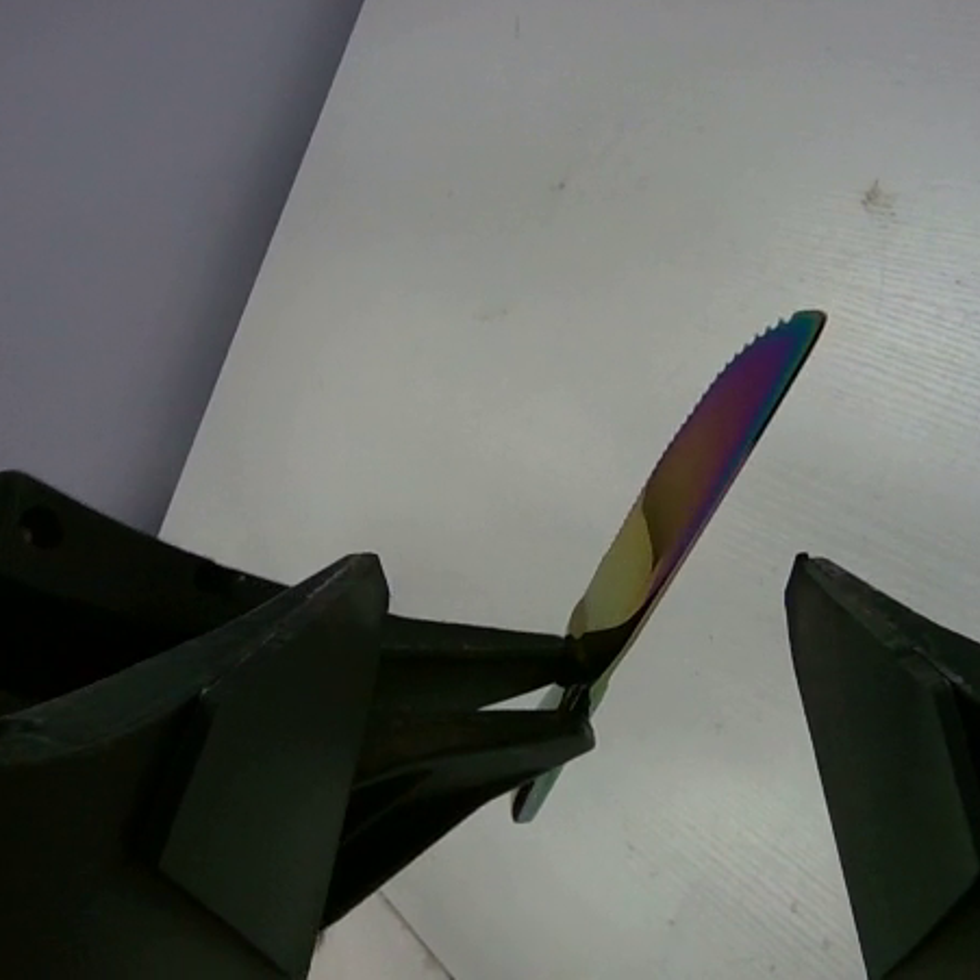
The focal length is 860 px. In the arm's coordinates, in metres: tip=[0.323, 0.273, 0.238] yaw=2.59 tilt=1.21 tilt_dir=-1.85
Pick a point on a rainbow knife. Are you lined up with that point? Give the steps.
Rainbow knife: pixel (663, 518)
Where the gripper would land, going straight down: (639, 584)
Offset right in the image ≈ 0.008 m
Offset up in the image ≈ 0.011 m
Image right, in the arm's axes = (cos(yaw), sin(yaw)) = (cos(2.59), sin(2.59)) = (-0.852, 0.524)
Image up, in the arm's axes = (-sin(yaw), cos(yaw)) = (-0.524, -0.852)
Move = offset right · image right + offset up · image up = 0.008 · (-0.852, 0.524) + 0.011 · (-0.524, -0.852) = (-0.013, -0.005) m
Target = tip + move = (0.323, 0.273) + (-0.013, -0.005) = (0.310, 0.268) m
Length of the move = √((-0.013)² + (-0.005)²) = 0.014 m
Lined up (within 0.02 m)? 0.014 < 0.02, so yes
